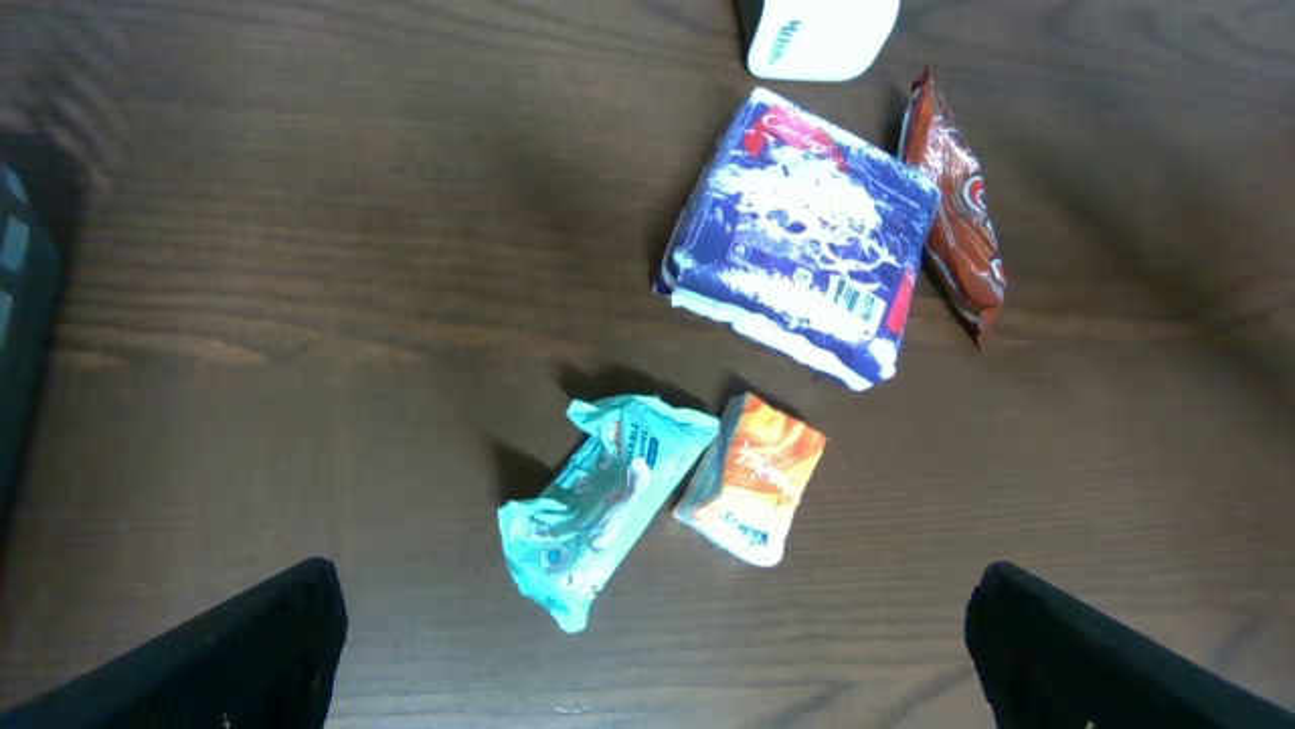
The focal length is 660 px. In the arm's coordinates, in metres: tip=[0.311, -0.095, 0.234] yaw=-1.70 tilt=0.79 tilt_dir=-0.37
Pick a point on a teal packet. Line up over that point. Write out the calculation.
Teal packet: at (573, 529)
Where the gripper would land: (539, 578)
Error right in the image ≈ 0.014 m
Error up in the image ≈ 0.021 m
Image right, in the arm's axes = (cos(yaw), sin(yaw)) = (cos(-1.70), sin(-1.70)) = (-0.129, -0.992)
Image up, in the arm's axes = (-sin(yaw), cos(yaw)) = (0.992, -0.129)
Move = error right · image right + error up · image up = 0.014 · (-0.129, -0.992) + 0.021 · (0.992, -0.129) = (0.019, -0.017) m
Goal = tip + move = (0.311, -0.095) + (0.019, -0.017) = (0.330, -0.112) m
Distance to move = √(0.019² + (-0.017)²) = 0.025 m
Lined up before the move (within 0.02 m)? 0.025 ≥ 0.02, so no
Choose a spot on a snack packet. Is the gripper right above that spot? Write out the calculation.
Snack packet: at (739, 503)
Where the gripper would land: (539, 578)
Error right in the image ≈ 0.093 m
Error up in the image ≈ 0.035 m
Image right, in the arm's axes = (cos(yaw), sin(yaw)) = (cos(-1.70), sin(-1.70)) = (-0.129, -0.992)
Image up, in the arm's axes = (-sin(yaw), cos(yaw)) = (0.992, -0.129)
Move = error right · image right + error up · image up = 0.093 · (-0.129, -0.992) + 0.035 · (0.992, -0.129) = (0.023, -0.097) m
Goal = tip + move = (0.311, -0.095) + (0.023, -0.097) = (0.334, -0.192) m
Distance to move = √(0.023² + (-0.097)²) = 0.100 m
Lined up (within 0.02 m)? 0.100 ≥ 0.02, so no
